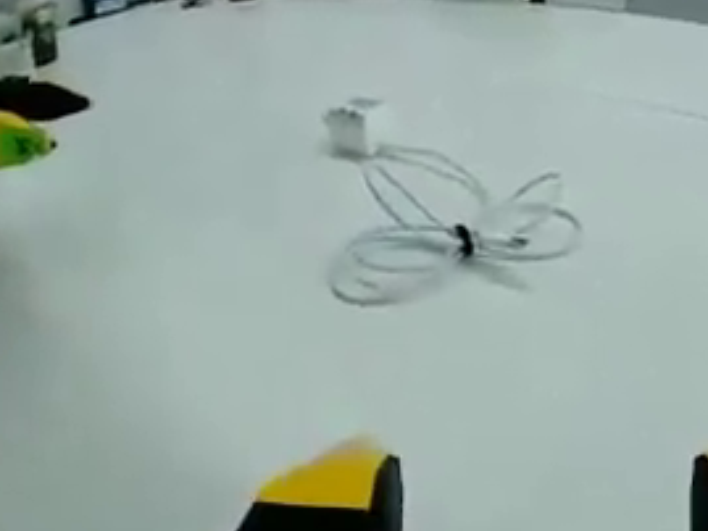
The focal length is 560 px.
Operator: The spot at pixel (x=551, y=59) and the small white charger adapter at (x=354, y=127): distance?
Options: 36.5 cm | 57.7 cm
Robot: 36.5 cm
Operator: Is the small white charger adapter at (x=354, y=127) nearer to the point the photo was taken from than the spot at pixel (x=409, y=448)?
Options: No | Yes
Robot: No
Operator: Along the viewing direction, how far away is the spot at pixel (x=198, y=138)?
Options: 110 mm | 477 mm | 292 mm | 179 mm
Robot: 477 mm
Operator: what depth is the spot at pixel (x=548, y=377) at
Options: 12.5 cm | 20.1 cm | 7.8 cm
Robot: 20.1 cm
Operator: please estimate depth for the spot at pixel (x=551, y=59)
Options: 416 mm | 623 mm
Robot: 623 mm
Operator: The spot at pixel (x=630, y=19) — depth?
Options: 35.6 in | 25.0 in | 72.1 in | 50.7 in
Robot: 35.6 in
